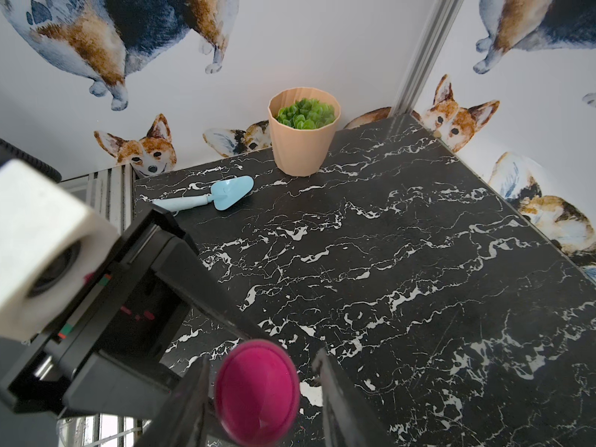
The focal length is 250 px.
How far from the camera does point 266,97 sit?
548 millimetres

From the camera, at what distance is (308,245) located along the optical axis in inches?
17.75

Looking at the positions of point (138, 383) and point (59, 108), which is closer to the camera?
point (138, 383)

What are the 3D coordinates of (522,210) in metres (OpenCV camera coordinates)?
(0.433, -0.024, 0.555)

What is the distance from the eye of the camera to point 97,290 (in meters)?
0.11

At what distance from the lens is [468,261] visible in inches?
18.12

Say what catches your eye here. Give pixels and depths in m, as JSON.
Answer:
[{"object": "magenta lid", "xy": [257, 390], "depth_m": 0.093}]

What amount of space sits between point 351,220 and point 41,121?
596 mm

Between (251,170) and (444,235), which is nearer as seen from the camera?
(444,235)

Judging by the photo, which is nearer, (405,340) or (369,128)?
(405,340)

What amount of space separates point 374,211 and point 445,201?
144 millimetres

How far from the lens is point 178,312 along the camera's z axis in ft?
0.49

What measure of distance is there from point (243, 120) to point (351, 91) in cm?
26.8

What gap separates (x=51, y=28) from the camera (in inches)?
13.08

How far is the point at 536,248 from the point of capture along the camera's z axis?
489mm

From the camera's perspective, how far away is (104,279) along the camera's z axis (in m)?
0.11

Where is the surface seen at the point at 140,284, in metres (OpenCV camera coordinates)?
(-0.078, 0.028, 0.114)

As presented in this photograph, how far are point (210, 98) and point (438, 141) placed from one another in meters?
0.52
